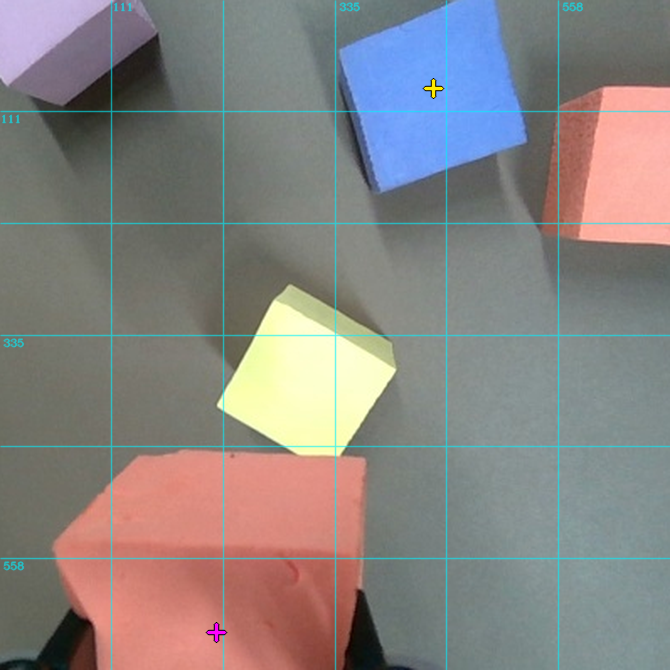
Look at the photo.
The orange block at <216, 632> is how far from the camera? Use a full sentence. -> The scene depth at the orange block at <216, 632> is 5.0 inches.
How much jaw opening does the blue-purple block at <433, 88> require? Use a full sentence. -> The span of the blue-purple block at <433, 88> from edge to edge is 2.5 inches.
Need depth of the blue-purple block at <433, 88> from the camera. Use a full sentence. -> In camera coordinates, the blue-purple block at <433, 88> has a depth of 10.3 inches.
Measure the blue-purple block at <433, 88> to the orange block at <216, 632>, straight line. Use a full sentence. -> The distance from the blue-purple block at <433, 88> to the orange block at <216, 632> is 9.0 inches.
